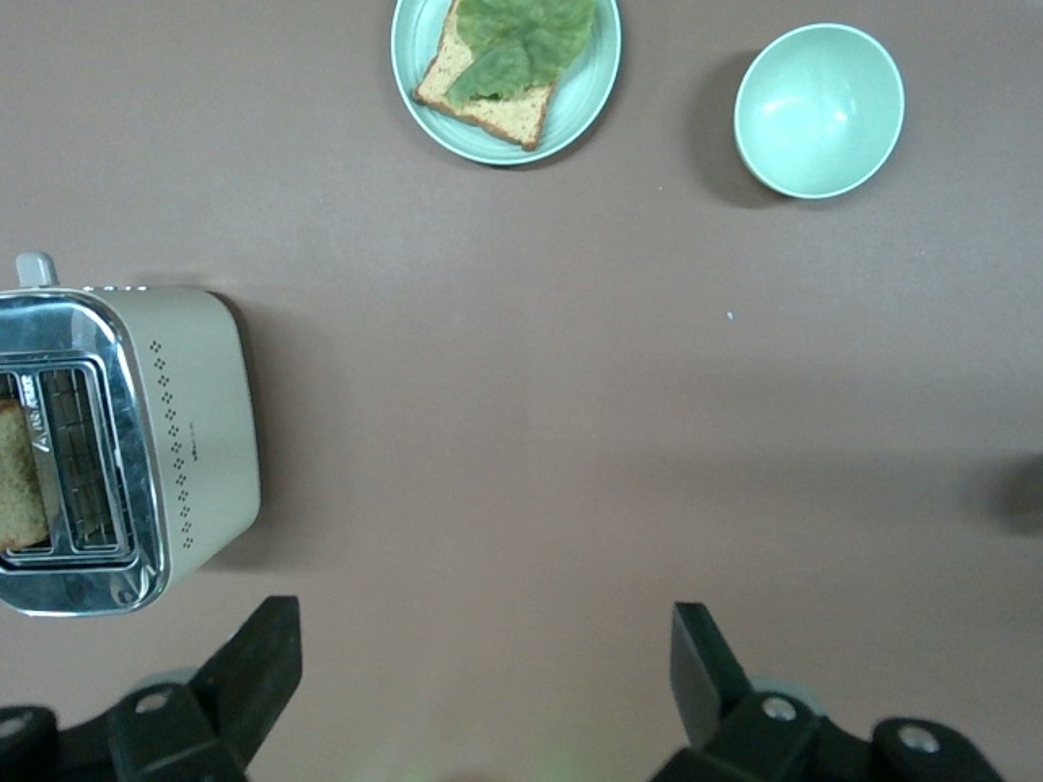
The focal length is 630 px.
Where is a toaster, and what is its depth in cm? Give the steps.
Pixel: (127, 383)
Edges: (130, 287), (130, 610)
Span in pixels = 610 - 287 = 323 px
Real span ~ 25.3 cm
Distance from the camera = focal length * real span / span in pixels = 630 * 25.3 / 323 = 49.3 cm
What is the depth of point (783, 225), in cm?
57.4
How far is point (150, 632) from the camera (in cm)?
68.1
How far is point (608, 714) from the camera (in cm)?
67.1
